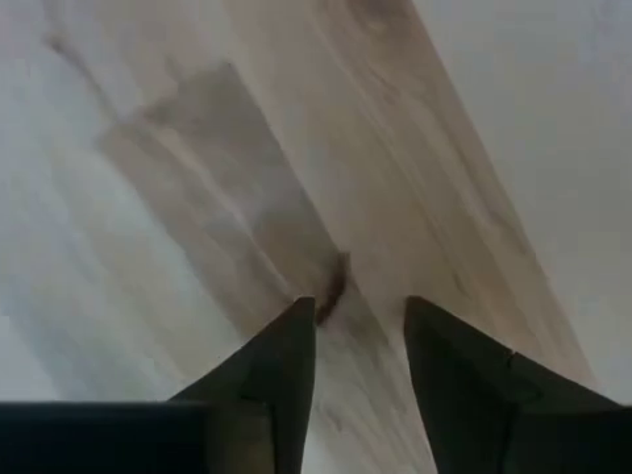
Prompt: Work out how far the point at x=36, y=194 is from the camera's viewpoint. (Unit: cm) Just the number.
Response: 11.4

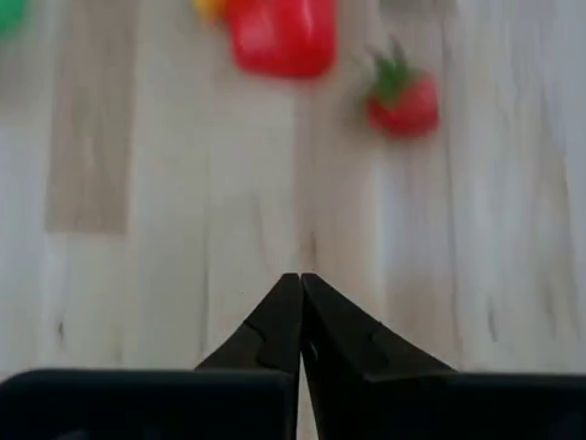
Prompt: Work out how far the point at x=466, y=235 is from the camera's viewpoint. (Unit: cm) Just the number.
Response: 19.8

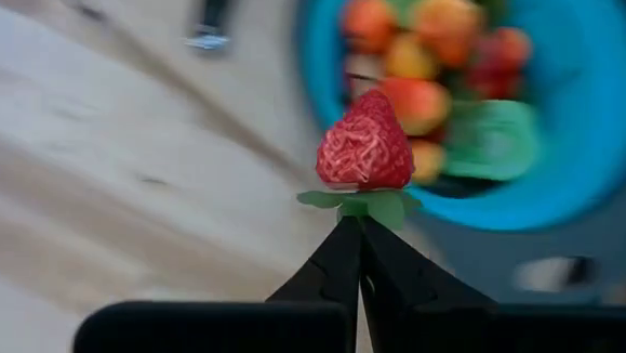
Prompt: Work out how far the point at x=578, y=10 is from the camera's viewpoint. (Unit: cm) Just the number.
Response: 19.7

